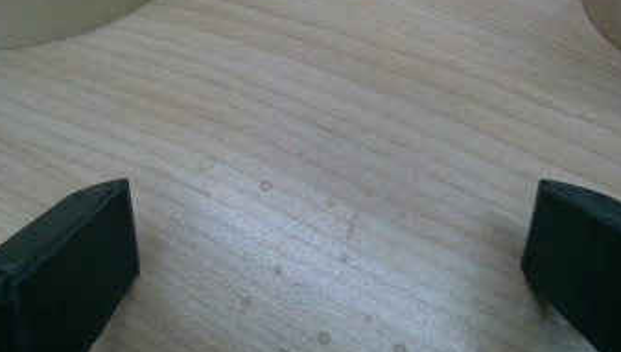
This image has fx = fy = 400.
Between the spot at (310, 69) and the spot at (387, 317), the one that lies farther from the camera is the spot at (310, 69).
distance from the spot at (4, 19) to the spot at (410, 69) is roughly 12.4 cm
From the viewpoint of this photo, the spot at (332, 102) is 11.9 cm away.
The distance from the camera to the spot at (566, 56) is 12.9 cm.
